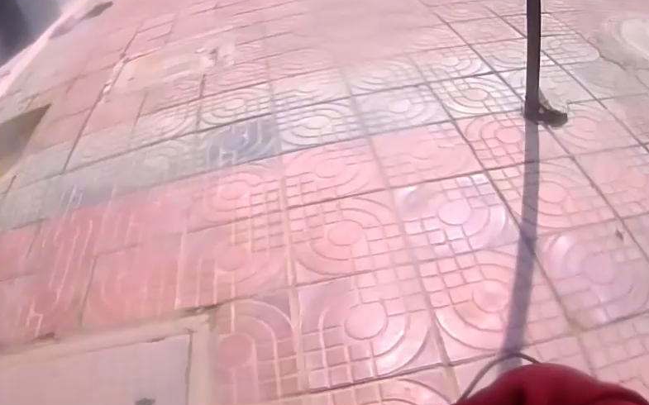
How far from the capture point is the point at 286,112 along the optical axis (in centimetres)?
215.9

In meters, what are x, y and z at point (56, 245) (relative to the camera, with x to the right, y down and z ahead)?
(-0.977, 0.134, 1.677)

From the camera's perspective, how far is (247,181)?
5.796ft

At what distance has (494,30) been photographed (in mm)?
2916

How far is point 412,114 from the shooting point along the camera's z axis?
2027mm

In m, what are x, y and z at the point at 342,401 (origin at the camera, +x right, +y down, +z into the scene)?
(0.046, 0.427, 1.038)

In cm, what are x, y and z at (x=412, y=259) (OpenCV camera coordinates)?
(24.0, 15.1, 136.6)

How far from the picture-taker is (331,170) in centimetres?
176.6

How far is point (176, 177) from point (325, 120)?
639 millimetres

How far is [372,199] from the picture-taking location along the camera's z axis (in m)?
1.61

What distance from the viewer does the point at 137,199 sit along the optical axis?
5.918 ft

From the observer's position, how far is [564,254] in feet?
4.35

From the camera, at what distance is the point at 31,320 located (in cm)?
141.5
